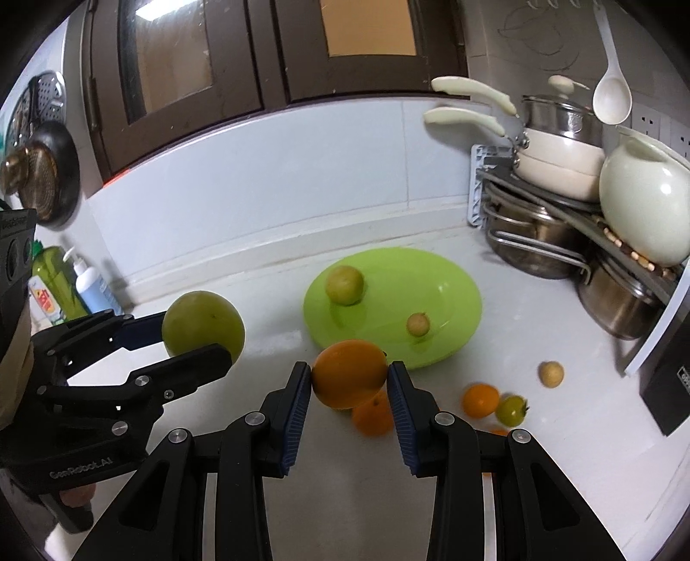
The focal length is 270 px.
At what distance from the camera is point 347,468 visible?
19.2 cm

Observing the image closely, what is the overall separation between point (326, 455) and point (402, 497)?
0.077 metres

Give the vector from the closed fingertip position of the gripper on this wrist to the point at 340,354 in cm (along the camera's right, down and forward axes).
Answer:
(-0.5, -1.0, -1.1)

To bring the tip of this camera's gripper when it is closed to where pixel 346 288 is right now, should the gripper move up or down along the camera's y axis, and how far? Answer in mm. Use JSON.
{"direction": "up", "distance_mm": 45}

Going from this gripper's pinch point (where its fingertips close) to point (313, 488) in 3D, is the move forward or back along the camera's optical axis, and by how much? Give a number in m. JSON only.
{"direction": "forward", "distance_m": 0.050}

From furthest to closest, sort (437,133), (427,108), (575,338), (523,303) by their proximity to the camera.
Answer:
(437,133) → (427,108) → (523,303) → (575,338)

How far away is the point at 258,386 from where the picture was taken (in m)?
0.269

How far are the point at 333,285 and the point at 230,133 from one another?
283mm

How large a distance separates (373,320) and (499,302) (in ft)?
0.574

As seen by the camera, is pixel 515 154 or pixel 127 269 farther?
pixel 127 269

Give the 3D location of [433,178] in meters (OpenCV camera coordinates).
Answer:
(0.154, -0.215, 0.434)

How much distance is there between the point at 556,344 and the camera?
0.250 m

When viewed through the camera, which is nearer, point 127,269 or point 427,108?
point 427,108

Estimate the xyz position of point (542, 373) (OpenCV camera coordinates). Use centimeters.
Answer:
(20.3, 8.1, 21.6)

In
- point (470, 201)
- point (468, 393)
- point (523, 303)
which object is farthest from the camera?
point (470, 201)

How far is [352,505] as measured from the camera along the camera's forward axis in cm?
16.5

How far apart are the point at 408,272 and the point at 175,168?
1.344ft

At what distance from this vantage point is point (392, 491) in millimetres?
171

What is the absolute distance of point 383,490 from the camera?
17.3 cm

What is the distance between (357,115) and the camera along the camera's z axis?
1.128 ft

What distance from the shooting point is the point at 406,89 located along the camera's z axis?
37.3cm

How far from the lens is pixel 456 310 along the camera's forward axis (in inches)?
11.97

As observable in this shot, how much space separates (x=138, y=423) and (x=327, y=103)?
458 millimetres

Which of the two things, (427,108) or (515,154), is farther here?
(427,108)

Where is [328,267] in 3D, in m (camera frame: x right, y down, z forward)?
(-0.031, -0.042, 0.392)

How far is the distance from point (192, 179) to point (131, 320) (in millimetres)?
325

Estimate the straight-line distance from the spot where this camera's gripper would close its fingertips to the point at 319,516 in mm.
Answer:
147
